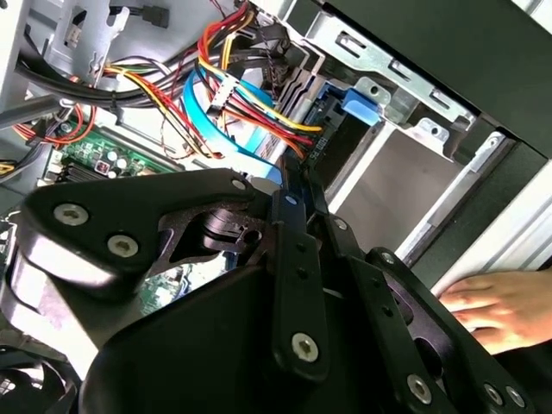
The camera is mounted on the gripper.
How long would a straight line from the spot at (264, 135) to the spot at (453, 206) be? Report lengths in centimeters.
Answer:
Best guess: 12.3 centimeters.
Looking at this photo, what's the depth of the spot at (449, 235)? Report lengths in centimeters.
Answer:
I'd say 16.8 centimeters.
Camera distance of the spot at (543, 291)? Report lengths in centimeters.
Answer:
The depth is 37.6 centimeters.
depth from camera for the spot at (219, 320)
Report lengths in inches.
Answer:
It's about 2.8 inches away.
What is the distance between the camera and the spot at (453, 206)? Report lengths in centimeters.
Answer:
It's 16.6 centimeters away.
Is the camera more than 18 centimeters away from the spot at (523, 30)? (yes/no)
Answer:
no
